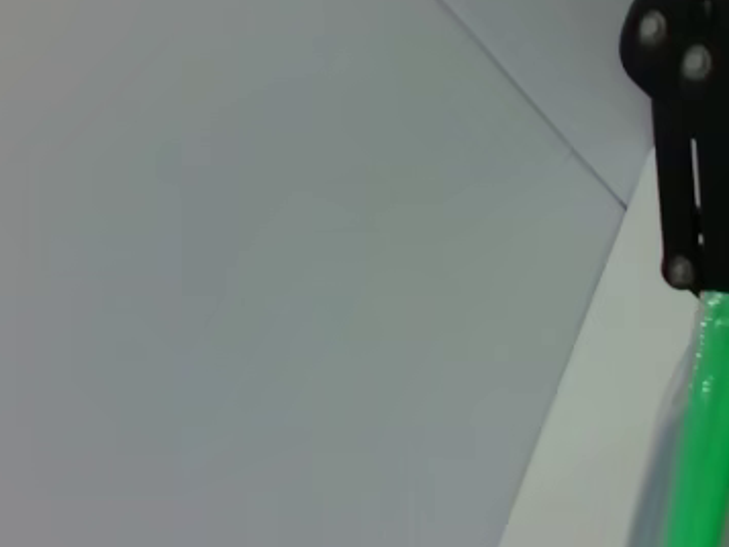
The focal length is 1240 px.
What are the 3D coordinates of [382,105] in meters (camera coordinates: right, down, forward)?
(0.008, -0.073, 0.535)

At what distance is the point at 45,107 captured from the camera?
0.429 metres

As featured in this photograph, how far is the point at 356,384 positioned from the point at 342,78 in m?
0.130

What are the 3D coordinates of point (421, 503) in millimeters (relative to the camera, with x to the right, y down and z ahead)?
(23, 94, 508)

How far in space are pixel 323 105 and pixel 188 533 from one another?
0.186 meters

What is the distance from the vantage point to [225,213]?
1.542ft

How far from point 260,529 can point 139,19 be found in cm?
19.5

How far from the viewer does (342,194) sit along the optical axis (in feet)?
1.676

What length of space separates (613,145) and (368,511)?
24.2cm

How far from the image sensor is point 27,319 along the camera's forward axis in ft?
1.340

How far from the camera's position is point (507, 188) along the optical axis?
0.579 m

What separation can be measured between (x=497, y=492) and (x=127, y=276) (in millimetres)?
197

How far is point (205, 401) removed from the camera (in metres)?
0.448

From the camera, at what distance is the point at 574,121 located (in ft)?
1.991

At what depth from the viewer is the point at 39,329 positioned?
0.410 metres

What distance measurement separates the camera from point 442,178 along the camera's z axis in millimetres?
550

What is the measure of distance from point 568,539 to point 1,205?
0.257m

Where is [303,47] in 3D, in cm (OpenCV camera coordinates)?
(-2.5, -9.3, 51.2)
